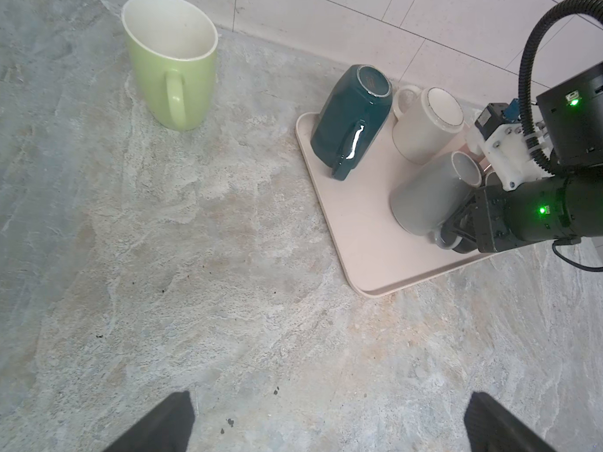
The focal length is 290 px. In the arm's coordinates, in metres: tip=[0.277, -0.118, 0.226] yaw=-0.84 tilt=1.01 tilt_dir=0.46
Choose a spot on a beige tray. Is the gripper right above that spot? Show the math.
Beige tray: at (378, 255)
Spot straight below the gripper: (239, 399)
Gap right in the picture ≈ 0.157 m
Gap up in the picture ≈ 0.159 m
Picture right, in the arm's axes = (cos(yaw), sin(yaw)) = (cos(-0.84), sin(-0.84)) = (0.667, -0.745)
Picture up, in the arm's axes = (-sin(yaw), cos(yaw)) = (0.745, 0.667)
Move = gap right × picture right + gap up × picture up = 0.157 × (0.667, -0.745) + 0.159 × (0.745, 0.667) = (0.223, -0.011) m
Target = tip + move = (0.277, -0.118) + (0.223, -0.011) = (0.500, -0.129) m
Length of the move = √(0.223² + (-0.011)²) = 0.223 m
Lined up (within 0.02 m)? 0.223 ≥ 0.02, so no
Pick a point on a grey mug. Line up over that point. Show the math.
Grey mug: at (423, 201)
Spot straight below the gripper: (239, 399)
Gap right in the picture ≈ 0.200 m
Gap up in the picture ≈ 0.218 m
Picture right, in the arm's axes = (cos(yaw), sin(yaw)) = (cos(-0.84), sin(-0.84)) = (0.667, -0.745)
Picture up, in the arm's axes = (-sin(yaw), cos(yaw)) = (0.745, 0.667)
Move = gap right × picture right + gap up × picture up = 0.200 × (0.667, -0.745) + 0.218 × (0.745, 0.667) = (0.296, -0.004) m
Target = tip + move = (0.277, -0.118) + (0.296, -0.004) = (0.573, -0.122) m
Length of the move = √(0.296² + (-0.004)²) = 0.296 m
Lined up already (within 0.02 m)? 0.296 ≥ 0.02, so no
